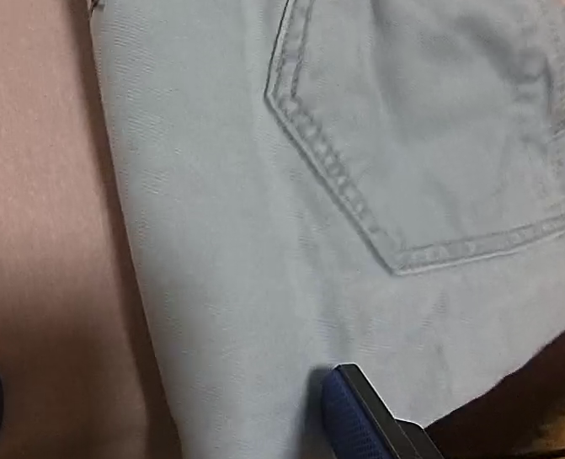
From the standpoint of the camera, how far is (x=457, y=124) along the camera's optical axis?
19.6cm

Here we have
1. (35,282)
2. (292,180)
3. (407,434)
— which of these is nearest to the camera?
(407,434)

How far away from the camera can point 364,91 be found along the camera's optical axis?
0.167 m

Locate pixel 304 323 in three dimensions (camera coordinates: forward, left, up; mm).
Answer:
(128, -6, -23)

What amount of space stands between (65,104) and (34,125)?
0.011 metres

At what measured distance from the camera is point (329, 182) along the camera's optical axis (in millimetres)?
150

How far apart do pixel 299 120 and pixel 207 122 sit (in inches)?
1.22

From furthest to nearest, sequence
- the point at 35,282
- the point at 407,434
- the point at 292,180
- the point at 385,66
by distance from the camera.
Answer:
the point at 385,66
the point at 292,180
the point at 35,282
the point at 407,434

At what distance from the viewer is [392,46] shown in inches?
7.15

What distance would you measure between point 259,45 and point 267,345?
84mm

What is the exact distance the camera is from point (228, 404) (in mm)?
114

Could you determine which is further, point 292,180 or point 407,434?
point 292,180

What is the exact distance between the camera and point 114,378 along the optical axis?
11.8 centimetres

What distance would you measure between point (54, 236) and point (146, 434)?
0.182ft

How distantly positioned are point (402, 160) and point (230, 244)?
0.076m

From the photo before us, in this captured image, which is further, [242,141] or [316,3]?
[316,3]

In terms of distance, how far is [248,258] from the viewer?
124mm

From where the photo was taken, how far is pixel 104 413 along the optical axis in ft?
0.373

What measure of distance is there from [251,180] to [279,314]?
34 millimetres

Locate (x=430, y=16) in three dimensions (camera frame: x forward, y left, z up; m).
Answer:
(0.195, -0.064, 0.085)

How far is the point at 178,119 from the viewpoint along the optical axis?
0.124m

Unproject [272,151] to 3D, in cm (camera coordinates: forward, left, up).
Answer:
(13.9, 0.2, 2.1)
